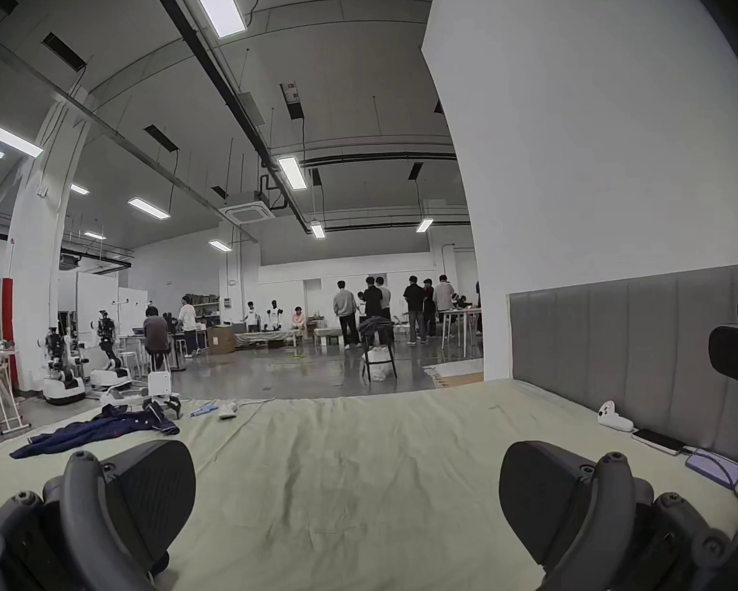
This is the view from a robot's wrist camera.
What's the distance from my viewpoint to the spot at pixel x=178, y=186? ~5.04 metres
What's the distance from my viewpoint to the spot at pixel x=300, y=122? ~5.28 metres
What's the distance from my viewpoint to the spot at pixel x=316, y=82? ~4.28 metres
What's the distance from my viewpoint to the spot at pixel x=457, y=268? ~7.80 metres
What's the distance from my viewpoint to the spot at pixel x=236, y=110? ~2.86 metres
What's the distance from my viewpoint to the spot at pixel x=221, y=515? ~0.32 metres
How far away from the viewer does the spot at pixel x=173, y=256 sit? ~7.54 metres
